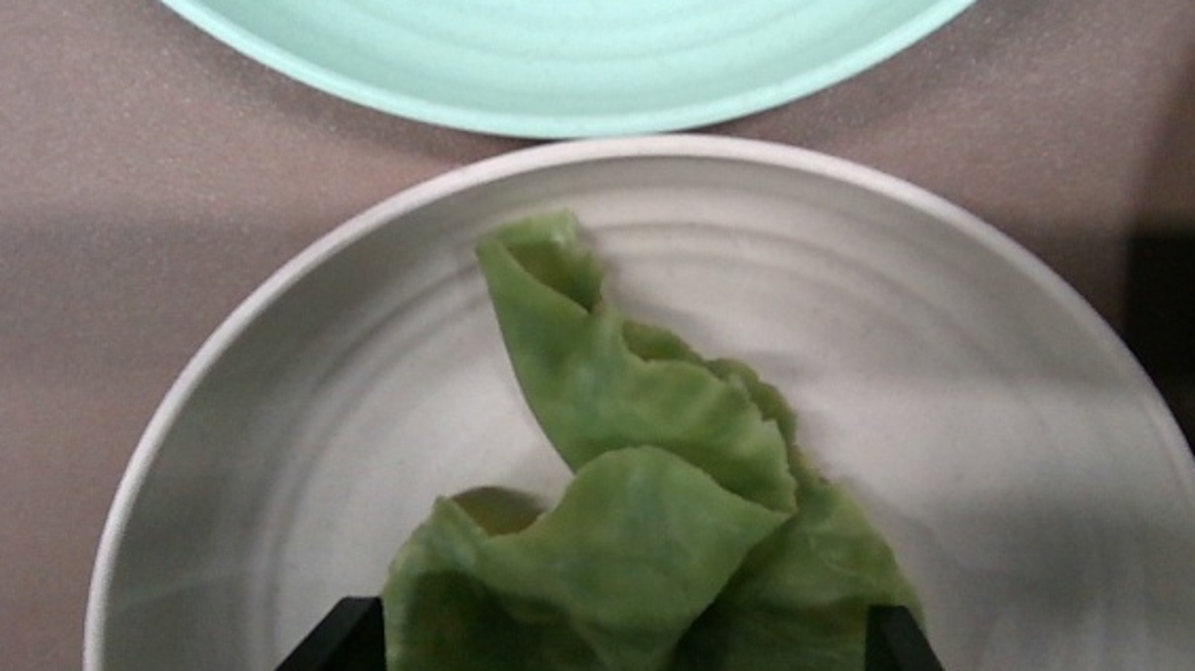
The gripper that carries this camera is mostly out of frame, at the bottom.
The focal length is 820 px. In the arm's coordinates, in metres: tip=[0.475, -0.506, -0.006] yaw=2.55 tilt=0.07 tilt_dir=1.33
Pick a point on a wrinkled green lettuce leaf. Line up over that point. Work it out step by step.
Wrinkled green lettuce leaf: pixel (640, 623)
Where the gripper would land: (626, 643)
Error right in the picture ≈ 0.004 m
Error up in the picture ≈ 0.017 m
Picture right, in the arm's axes = (cos(yaw), sin(yaw)) = (cos(2.55), sin(2.55)) = (-0.830, 0.558)
Picture up, in the arm's axes = (-sin(yaw), cos(yaw)) = (-0.558, -0.830)
Move = error right * picture right + error up * picture up = 0.004 * (-0.830, 0.558) + 0.017 * (-0.558, -0.830) = (-0.013, -0.012) m
New position = tip + move = (0.475, -0.506) + (-0.013, -0.012) = (0.462, -0.518) m
Distance to move = sqrt((-0.013)^2 + (-0.012)^2) = 0.018 m
Already lined up (within 0.02 m)? 0.018 < 0.02, so yes
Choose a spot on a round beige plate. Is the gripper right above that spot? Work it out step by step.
Round beige plate: pixel (1010, 387)
Where the gripper would land: (626, 643)
Error right in the picture ≈ 0.071 m
Error up in the picture ≈ 0.054 m
Picture right, in the arm's axes = (cos(yaw), sin(yaw)) = (cos(2.55), sin(2.55)) = (-0.830, 0.558)
Picture up, in the arm's axes = (-sin(yaw), cos(yaw)) = (-0.558, -0.830)
Move = error right * picture right + error up * picture up = 0.071 * (-0.830, 0.558) + 0.054 * (-0.558, -0.830) = (-0.089, -0.005) m
New position = tip + move = (0.475, -0.506) + (-0.089, -0.005) = (0.386, -0.511) m
Distance to move = sqrt((-0.089)^2 + (-0.005)^2) = 0.089 m
Lined up (within 0.02 m)? 0.089 >= 0.02, so no
